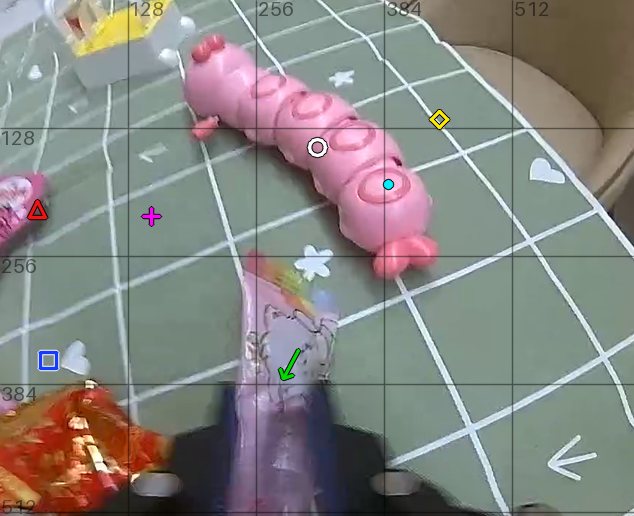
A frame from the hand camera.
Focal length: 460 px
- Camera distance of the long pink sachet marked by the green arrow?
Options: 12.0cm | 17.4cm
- 12.0cm
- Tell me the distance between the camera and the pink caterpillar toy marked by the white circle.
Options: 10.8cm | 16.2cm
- 16.2cm
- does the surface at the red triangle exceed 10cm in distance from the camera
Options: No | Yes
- Yes
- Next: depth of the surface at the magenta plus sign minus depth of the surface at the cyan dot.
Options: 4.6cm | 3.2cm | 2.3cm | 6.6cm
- 4.6cm
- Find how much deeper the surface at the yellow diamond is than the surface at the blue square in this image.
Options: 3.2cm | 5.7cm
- 3.2cm
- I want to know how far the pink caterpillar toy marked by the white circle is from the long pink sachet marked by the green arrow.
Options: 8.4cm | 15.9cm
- 8.4cm
